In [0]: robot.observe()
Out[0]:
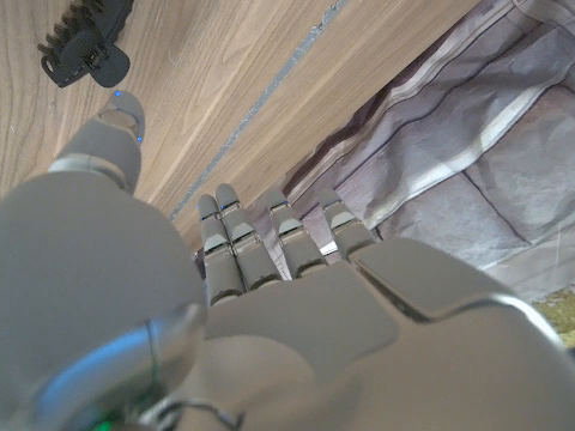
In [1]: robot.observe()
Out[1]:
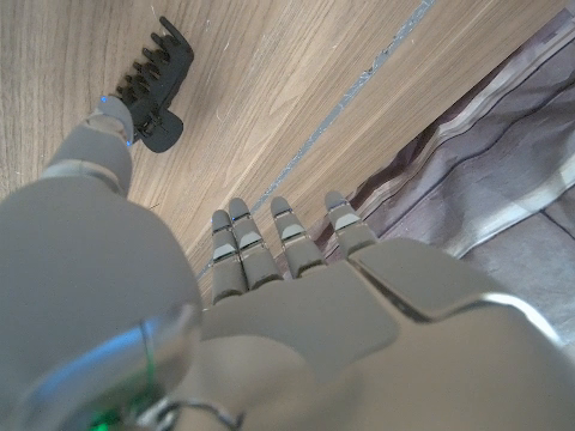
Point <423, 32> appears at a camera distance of 34 cm.
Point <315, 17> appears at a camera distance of 25 cm.
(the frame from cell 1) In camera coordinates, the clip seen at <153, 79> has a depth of 19 cm.
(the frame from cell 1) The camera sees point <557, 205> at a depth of 45 cm.
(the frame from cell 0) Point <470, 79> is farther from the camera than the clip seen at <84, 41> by 32 cm.
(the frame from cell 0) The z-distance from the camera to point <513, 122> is 47 cm.
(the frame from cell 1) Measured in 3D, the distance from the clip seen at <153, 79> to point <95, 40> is 5 cm.
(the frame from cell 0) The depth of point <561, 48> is 44 cm.
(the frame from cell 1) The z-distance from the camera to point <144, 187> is 32 cm.
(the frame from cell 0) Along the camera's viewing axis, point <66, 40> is 20 cm out.
